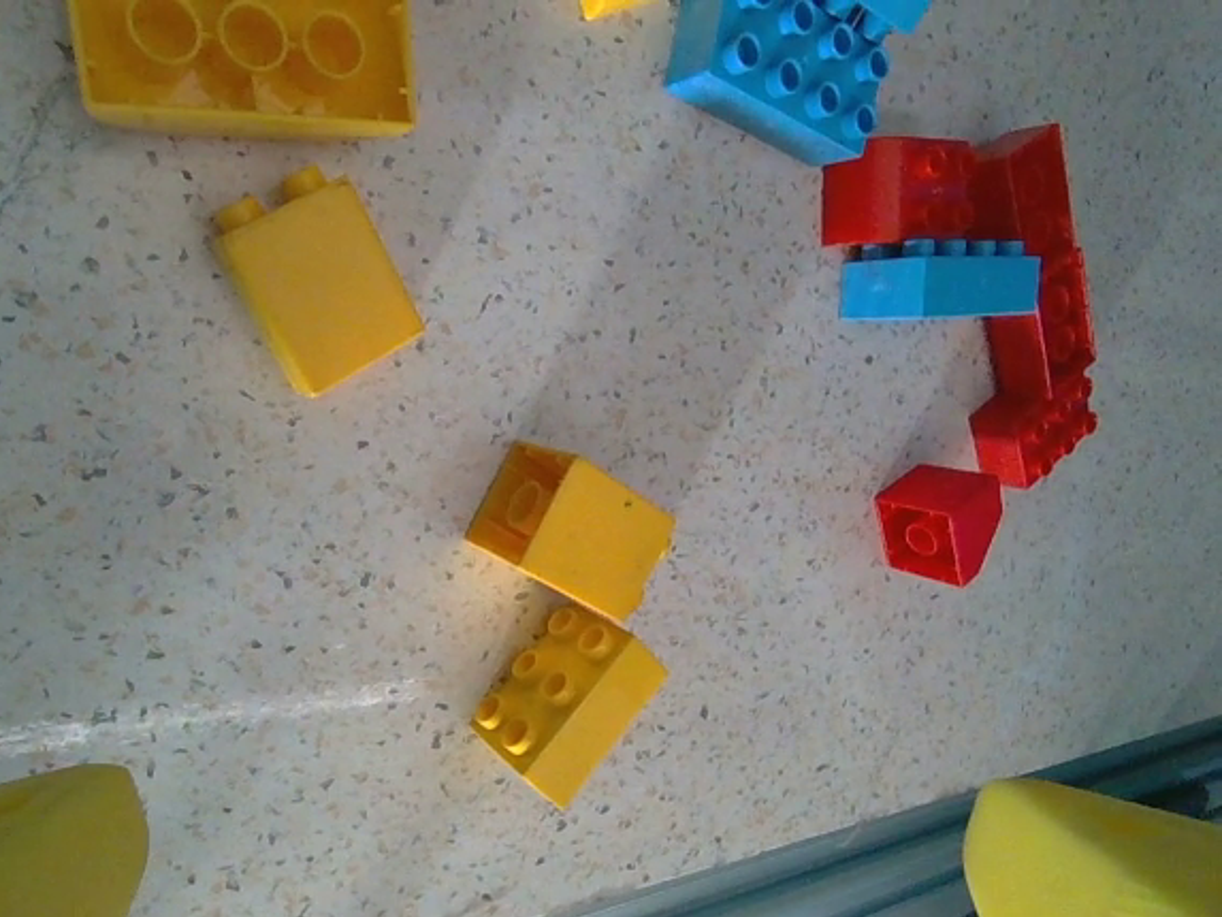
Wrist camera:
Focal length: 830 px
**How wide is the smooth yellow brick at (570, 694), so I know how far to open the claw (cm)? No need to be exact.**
5 cm.

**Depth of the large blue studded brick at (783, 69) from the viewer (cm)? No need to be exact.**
23 cm.

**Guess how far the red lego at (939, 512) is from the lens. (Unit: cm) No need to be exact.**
29 cm.

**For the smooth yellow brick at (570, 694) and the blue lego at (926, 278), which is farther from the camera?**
The blue lego.

